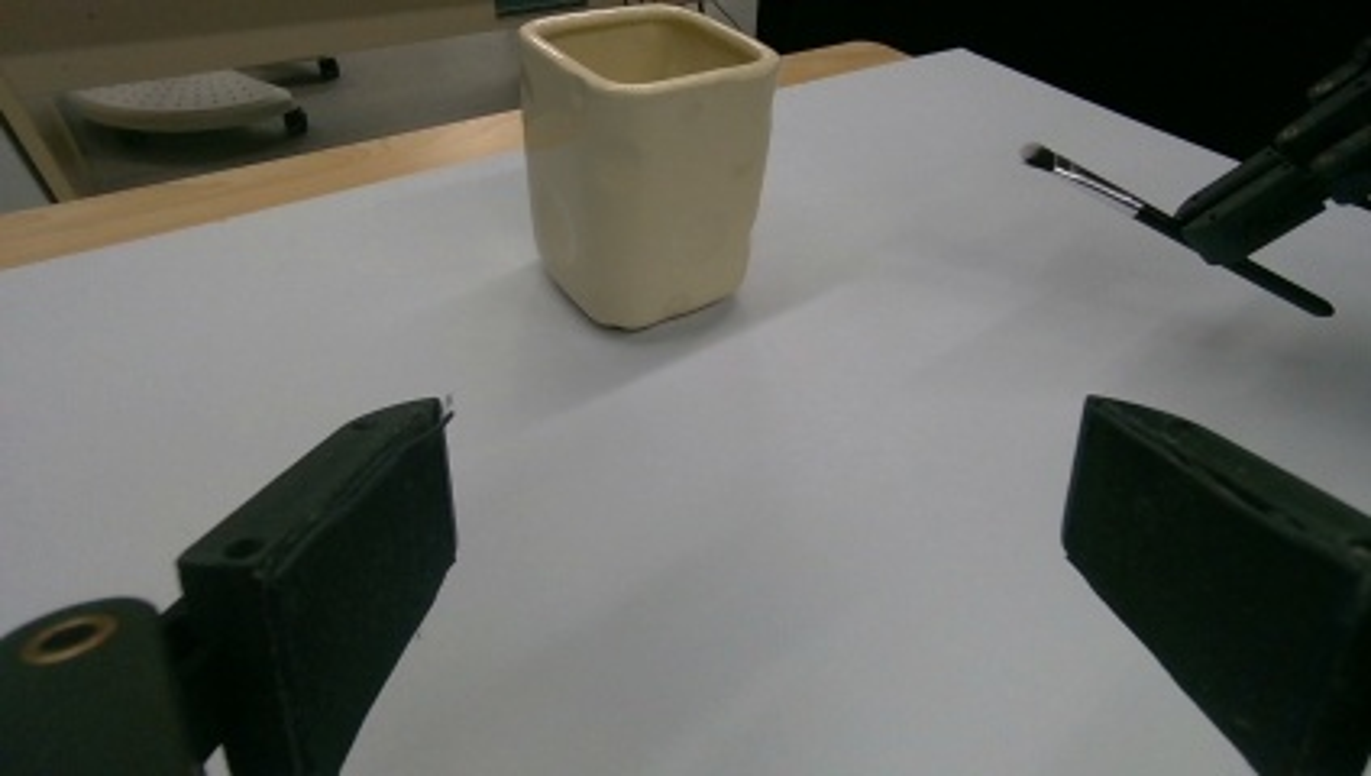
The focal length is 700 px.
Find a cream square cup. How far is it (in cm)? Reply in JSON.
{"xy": [664, 253], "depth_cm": 27.5}
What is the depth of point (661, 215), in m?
0.261
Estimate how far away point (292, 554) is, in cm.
6.1
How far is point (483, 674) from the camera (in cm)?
19.4
